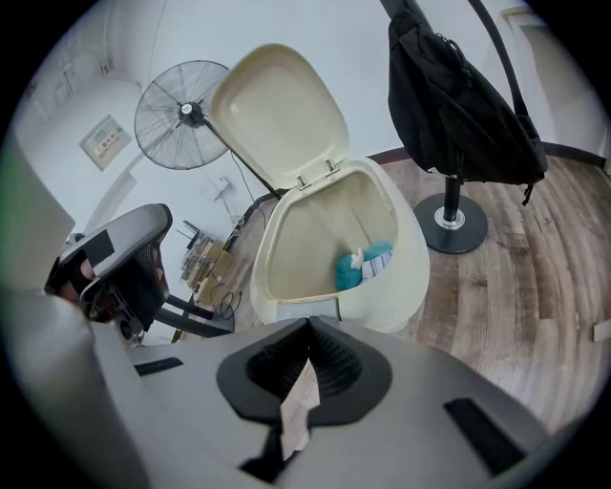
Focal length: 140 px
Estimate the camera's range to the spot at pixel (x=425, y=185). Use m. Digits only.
0.634
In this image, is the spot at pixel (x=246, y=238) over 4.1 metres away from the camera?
no
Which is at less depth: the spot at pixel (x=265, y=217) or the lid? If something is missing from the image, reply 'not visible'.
lid
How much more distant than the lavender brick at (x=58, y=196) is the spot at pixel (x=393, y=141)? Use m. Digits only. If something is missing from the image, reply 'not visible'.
not visible
